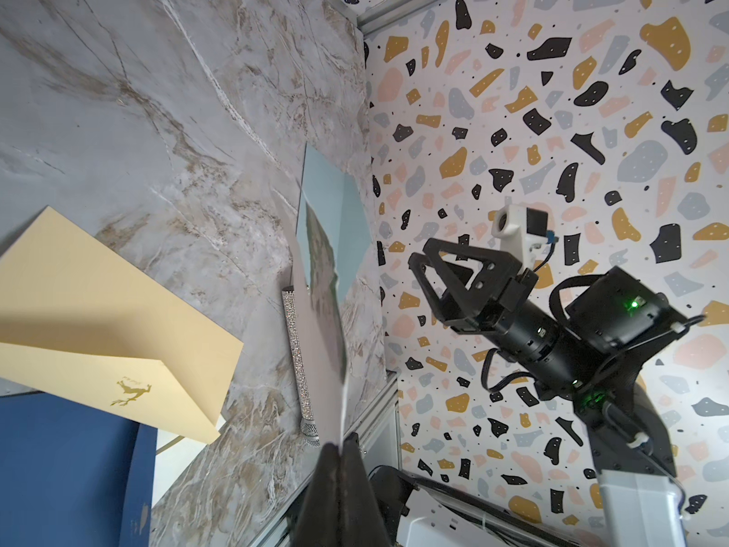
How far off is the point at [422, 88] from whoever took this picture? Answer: 24.5 in
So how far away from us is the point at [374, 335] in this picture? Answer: 26.4 in
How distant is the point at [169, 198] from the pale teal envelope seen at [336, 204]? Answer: 11.2 in
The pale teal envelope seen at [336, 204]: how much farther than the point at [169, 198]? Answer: 9.6 in
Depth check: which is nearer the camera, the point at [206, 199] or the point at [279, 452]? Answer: The point at [206, 199]
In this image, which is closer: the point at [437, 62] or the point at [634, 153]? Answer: The point at [634, 153]
